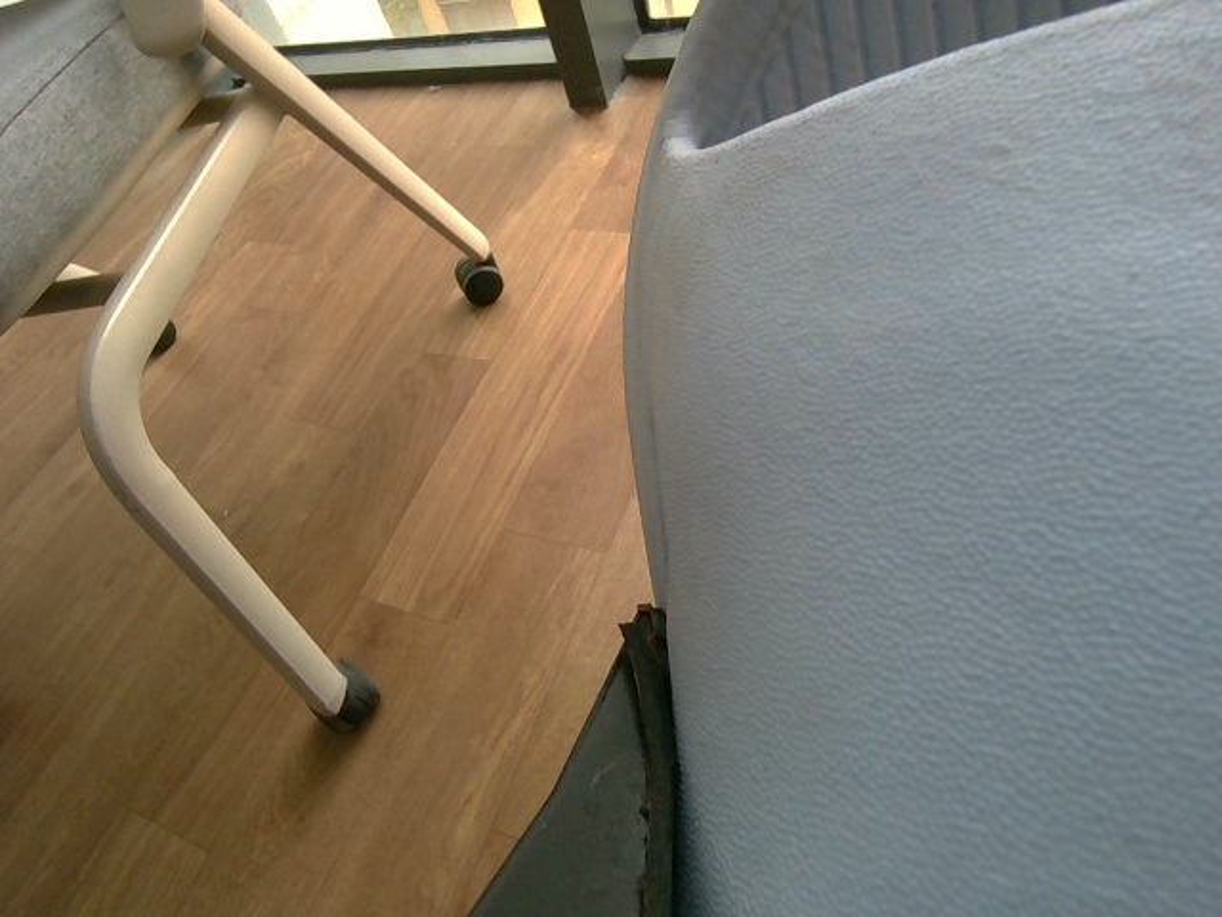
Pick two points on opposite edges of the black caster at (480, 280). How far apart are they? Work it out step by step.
Actual size: about 5.7 cm
Endpoints: (470, 261), (492, 303)
Size in the image = sqrt((492 - 470)^2 + (303 - 261)^2) = 47 px
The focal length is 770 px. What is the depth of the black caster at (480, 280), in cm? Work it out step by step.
Depth = focal length * actual size / size in the image = 770 * 5.7 / 47 = 93.4 cm
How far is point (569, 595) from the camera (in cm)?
67.5
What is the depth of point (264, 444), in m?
0.893
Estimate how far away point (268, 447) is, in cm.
88.7
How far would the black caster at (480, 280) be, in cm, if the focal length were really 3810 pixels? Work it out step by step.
Depth = focal length * actual size / size in the image = 3810 * 5.7 / 47 = 462.1 cm
